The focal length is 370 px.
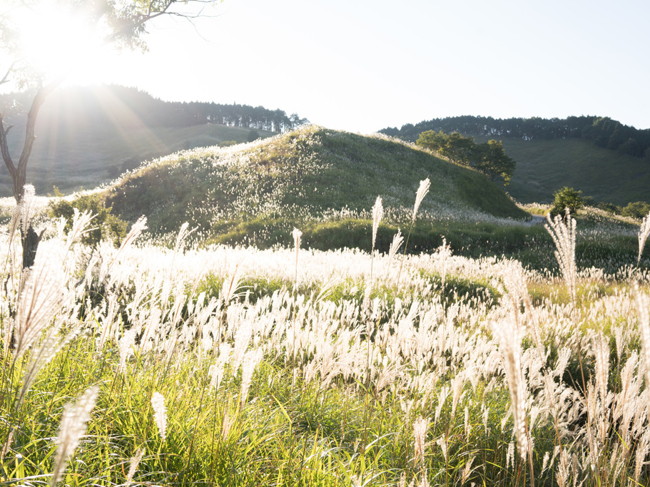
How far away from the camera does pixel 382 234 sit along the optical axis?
53.4 feet

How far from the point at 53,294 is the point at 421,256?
10.5 metres

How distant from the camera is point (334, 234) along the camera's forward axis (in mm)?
16282

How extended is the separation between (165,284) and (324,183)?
21402mm

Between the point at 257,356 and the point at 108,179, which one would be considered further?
the point at 108,179

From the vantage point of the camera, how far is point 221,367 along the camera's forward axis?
1.72 meters

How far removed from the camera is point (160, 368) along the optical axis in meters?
2.84

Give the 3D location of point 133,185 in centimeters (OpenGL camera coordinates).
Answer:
(-1249, 378, -2436)

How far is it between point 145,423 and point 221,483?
56 centimetres

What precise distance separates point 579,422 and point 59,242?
5298 mm

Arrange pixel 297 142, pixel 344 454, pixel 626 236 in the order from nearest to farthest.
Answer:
pixel 344 454
pixel 626 236
pixel 297 142

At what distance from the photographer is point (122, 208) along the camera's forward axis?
22.6m

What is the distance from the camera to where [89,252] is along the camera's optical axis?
7.54 metres

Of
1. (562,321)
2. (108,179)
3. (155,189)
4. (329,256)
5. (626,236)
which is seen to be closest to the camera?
(562,321)

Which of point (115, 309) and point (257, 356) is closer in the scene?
point (257, 356)

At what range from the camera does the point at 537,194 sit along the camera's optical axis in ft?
255

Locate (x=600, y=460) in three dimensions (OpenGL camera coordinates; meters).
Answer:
(1.67, -1.32, -2.26)

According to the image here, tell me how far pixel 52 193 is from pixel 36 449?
50.8 meters

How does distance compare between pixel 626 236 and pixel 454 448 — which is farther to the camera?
pixel 626 236

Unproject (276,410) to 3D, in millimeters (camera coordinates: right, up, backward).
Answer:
(-331, -1138, -2545)

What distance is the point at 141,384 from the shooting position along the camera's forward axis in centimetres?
255

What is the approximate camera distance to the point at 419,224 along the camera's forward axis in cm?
1800

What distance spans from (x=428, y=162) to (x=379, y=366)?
32492mm
